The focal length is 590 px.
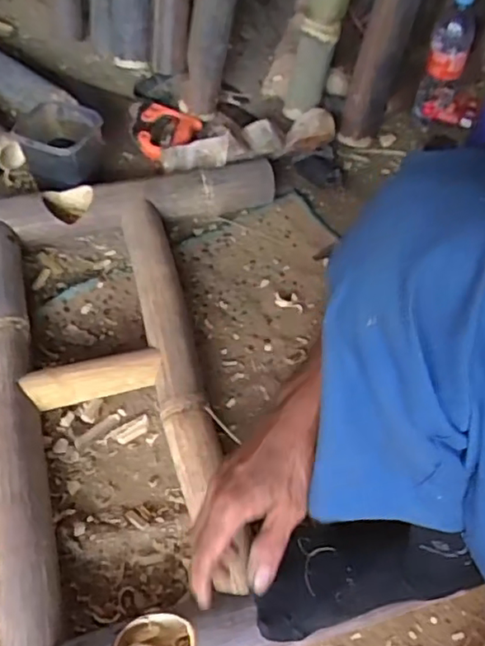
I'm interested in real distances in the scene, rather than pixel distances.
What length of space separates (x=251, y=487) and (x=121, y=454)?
1.082 ft

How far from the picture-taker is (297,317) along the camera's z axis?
866 millimetres

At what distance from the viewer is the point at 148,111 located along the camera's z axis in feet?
3.57

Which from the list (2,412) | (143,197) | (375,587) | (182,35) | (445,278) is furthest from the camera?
(182,35)

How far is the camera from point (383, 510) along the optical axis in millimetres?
442

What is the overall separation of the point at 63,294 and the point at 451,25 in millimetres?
776

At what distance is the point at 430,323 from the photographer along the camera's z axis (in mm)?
278

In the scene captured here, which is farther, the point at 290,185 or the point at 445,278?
the point at 290,185

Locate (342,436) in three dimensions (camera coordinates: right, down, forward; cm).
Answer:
(6.6, 7.5, 38.2)

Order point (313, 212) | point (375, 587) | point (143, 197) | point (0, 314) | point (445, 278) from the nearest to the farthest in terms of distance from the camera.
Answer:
1. point (445, 278)
2. point (375, 587)
3. point (0, 314)
4. point (143, 197)
5. point (313, 212)

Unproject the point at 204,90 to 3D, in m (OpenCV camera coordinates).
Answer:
(-0.067, -0.408, 1.056)

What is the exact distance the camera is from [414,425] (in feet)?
1.09

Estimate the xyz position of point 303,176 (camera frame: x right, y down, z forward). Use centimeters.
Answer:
(10.8, -25.5, 104.2)

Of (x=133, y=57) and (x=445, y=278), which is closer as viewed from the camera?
(x=445, y=278)

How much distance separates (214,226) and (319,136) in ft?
0.79

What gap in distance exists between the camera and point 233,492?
1.462 ft

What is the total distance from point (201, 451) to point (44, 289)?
37.1 centimetres

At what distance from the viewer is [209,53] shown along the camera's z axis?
1.02m

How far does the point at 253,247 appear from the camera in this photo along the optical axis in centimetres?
95.0

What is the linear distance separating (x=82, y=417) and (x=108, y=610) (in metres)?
0.24

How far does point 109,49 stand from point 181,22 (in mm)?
174

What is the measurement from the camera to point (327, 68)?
1126 mm

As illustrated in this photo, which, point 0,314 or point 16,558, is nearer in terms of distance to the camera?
point 16,558
